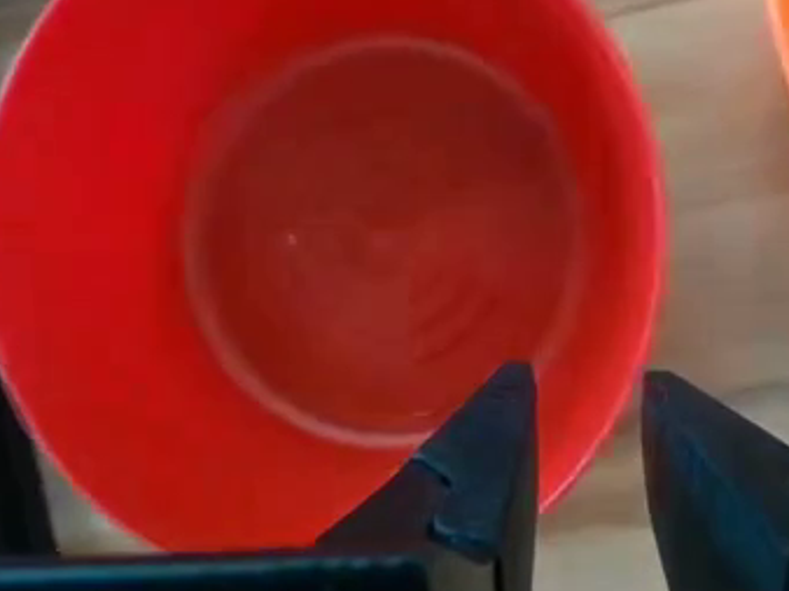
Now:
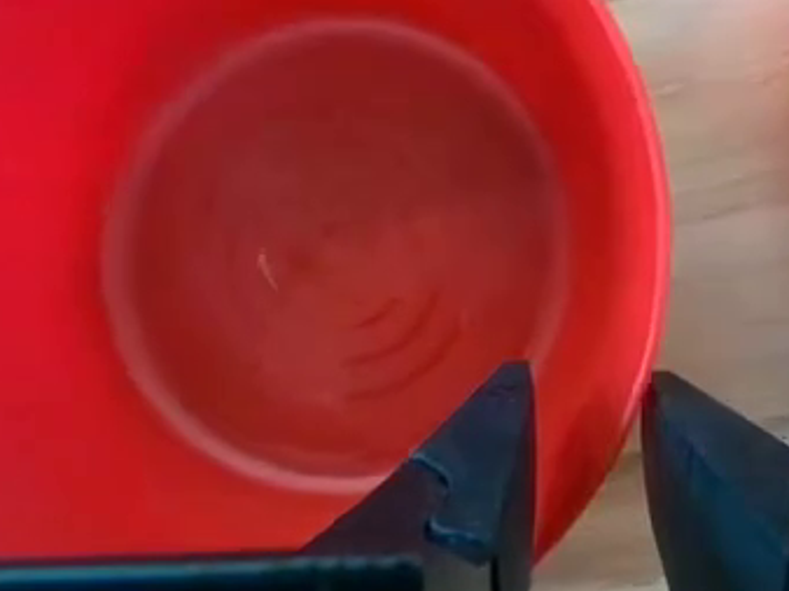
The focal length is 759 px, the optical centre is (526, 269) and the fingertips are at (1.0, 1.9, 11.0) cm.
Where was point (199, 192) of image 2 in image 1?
[258, 190]
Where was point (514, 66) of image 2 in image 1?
[530, 81]
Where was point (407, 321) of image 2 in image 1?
[446, 298]
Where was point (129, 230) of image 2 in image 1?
[200, 223]
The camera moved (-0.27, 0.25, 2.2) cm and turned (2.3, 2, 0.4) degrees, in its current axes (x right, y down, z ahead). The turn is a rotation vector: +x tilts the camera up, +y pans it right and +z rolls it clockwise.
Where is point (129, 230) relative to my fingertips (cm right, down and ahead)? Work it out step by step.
In image 1: (200, 223)
Lens distortion: small
With the camera's turn undone = (200, 223) rotated by (-2.3, -2, -0.4) degrees = (168, 255)
Shift in x = 168 - 129 = 39 px
Pixels from centre = 168 - 526 = -358 px
Depth = (focal length · move right - pixels from centre · move ahead) / shift = (759 · (-0.27) - (-358) · 2.2) / 39 = (-204.93 - (-787.6)) / 39 = 582.67 / 39 = 14.9 cm
Right of the camera = (x - centre x) · depth / focal length = (129 - 526) · 14.9 / 759 = -7.8 cm
Down from the camera = (y - centre y) · depth / focal length = (230 - 269) · 14.9 / 759 = -0.8 cm
From the fingertips = (right, down, depth) - fingertips = (-7.8, -0.8, 14.9) - (1.0, 1.9, 11.0) = (-8.8, -2.7, 3.9) cm
Between the fingers? no
